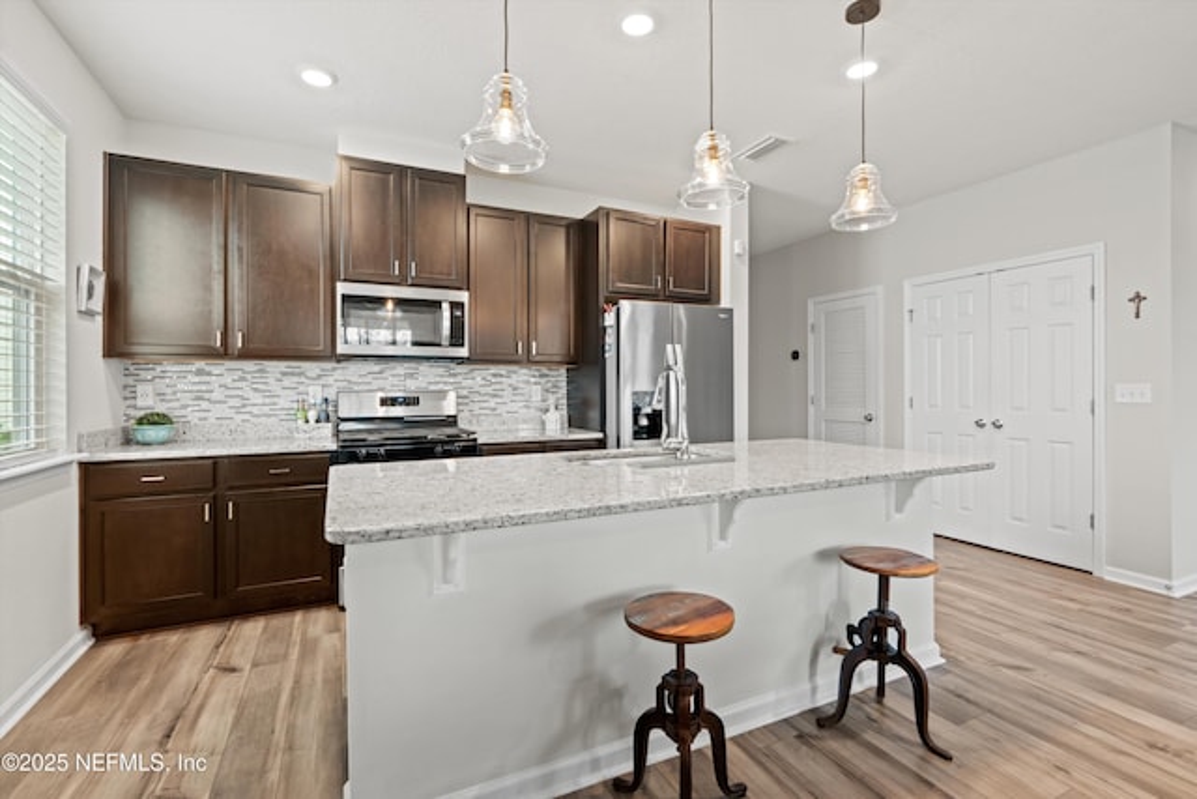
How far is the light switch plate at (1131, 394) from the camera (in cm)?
341.7
